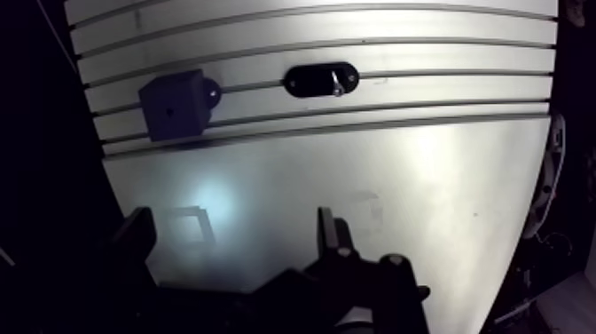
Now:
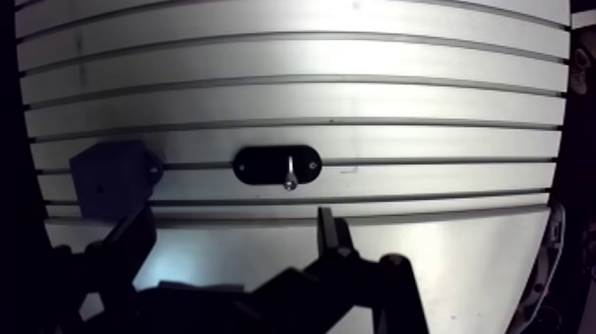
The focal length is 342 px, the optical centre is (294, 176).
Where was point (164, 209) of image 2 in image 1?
[222, 128]
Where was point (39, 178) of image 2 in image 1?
[95, 120]
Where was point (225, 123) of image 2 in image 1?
[274, 48]
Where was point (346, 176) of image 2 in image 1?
[378, 86]
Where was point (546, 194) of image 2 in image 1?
[546, 104]
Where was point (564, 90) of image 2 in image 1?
[555, 15]
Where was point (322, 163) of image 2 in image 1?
[359, 76]
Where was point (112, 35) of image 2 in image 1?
out of view
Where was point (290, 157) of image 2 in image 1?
[333, 72]
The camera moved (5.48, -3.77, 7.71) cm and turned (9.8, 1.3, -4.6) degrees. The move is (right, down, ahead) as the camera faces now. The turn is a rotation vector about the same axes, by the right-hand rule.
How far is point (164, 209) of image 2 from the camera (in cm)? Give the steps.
Same point in image 1: (222, 128)
Lens distortion: too large to triangulate
Estimated depth ≈ 43.0 cm
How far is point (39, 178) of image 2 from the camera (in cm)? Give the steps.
Same point in image 1: (95, 120)
Lens distortion: too large to triangulate
Estimated depth ≈ 41.2 cm
